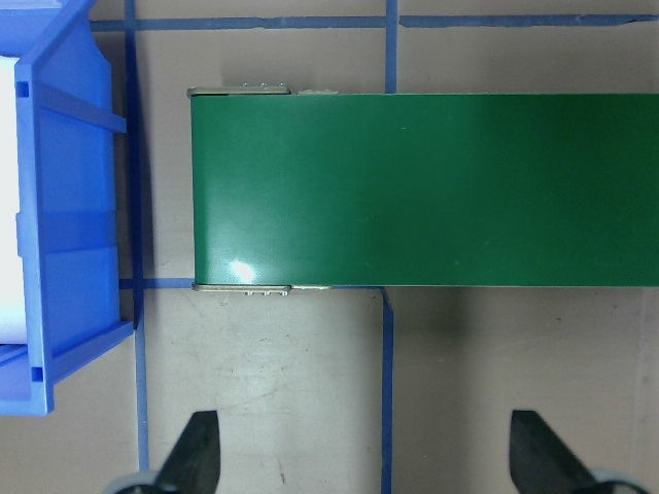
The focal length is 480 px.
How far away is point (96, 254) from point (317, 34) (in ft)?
0.922

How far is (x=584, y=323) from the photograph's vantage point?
0.464 metres

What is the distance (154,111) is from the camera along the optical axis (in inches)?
17.86

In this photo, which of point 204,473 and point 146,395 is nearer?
point 204,473

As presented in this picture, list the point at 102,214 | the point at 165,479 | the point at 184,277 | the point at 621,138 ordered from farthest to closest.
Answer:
1. the point at 184,277
2. the point at 102,214
3. the point at 621,138
4. the point at 165,479

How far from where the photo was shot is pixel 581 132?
383 millimetres

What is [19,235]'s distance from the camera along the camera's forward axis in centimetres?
32.6

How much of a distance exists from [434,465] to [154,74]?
466 mm

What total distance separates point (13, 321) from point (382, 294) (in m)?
0.345

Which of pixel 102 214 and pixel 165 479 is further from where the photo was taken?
pixel 102 214

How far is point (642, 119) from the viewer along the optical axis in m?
0.380

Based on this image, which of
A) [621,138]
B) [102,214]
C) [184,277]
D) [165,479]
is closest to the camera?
[165,479]

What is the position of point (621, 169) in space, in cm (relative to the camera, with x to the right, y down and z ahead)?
(22.7, -6.2, 38.4)

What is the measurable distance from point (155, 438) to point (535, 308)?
39.9cm

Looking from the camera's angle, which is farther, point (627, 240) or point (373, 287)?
point (373, 287)

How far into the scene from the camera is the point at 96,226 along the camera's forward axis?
422mm

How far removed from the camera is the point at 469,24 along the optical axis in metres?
0.439

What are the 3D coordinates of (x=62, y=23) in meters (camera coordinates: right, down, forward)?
(-0.206, -0.168, 0.359)

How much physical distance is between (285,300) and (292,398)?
0.328 feet

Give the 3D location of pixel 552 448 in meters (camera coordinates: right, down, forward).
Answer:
(0.058, 0.054, 0.129)

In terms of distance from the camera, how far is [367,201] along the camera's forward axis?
392 mm

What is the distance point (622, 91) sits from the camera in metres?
0.441

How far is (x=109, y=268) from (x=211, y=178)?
14.5 centimetres
